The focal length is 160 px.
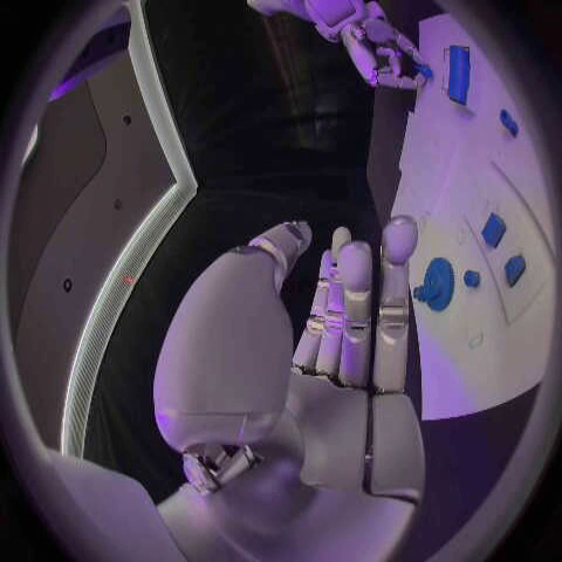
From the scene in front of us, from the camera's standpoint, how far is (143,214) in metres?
1.10

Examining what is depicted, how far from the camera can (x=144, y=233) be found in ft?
3.59

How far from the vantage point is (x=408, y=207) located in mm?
254

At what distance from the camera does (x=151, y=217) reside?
1132mm
